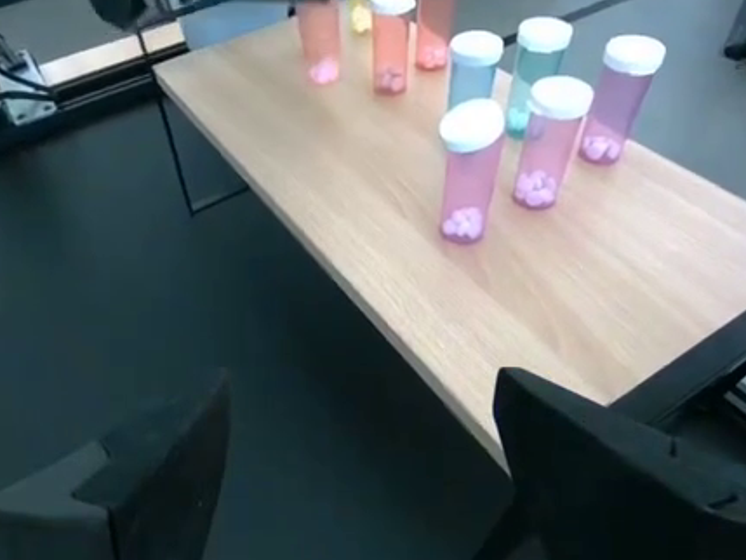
- Given the wrist camera frame, should the end effector be moved up or down to point directly at the pink white-capped bottle at (x=386, y=35)? Reply in plain English.
- To face the pink white-capped bottle at (x=386, y=35) head-on, the arm should shift in its camera frame up.
- how much left or right till im lined up with the pink white-capped bottle at (x=386, y=35)
Reply in plain English.
- The horizontal offset in the image from the tool tip to the pink white-capped bottle at (x=386, y=35) is 1.5 inches right.
- Would the gripper have to move left or right to meet the pink medicine bottle at (x=437, y=39)? Reply in plain English.
- Horizontally, the pink medicine bottle at (x=437, y=39) is offset from the gripper to the right.
- How far does the camera sit from the pink medicine bottle at (x=437, y=39)? Reply in plain English.
- Looking through the camera, the pink medicine bottle at (x=437, y=39) is about 14.9 inches away.
- How far does the hand have to reach forward to get level with the pink white-capped bottle at (x=386, y=35)? Reply in plain English.
- Projected onto the approach axis, the distance from the fingertips to the pink white-capped bottle at (x=386, y=35) comes to 11.3 inches.
